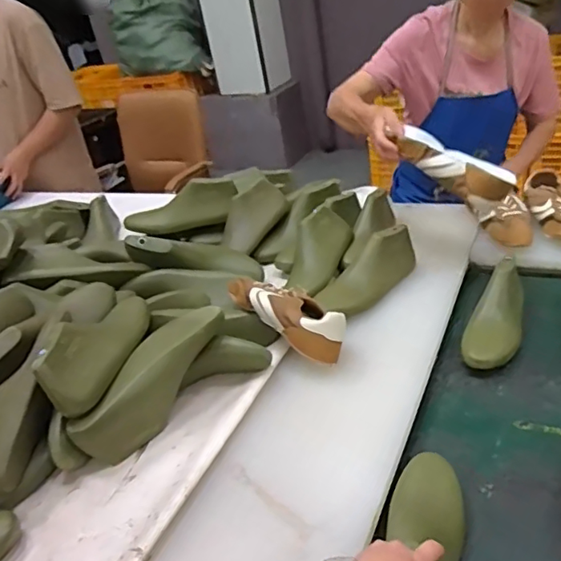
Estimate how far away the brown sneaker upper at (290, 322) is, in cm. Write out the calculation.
Endpoints: (229, 284), (342, 344)
Real span ≈ 21.6 cm
Apparent span = √((342 - 229)² + (344 - 284)²) = 128 px
Focal length ≈ 550 px
Depth = focal length · real span / apparent span = 550 · 21.6 / 128 = 92.8 cm
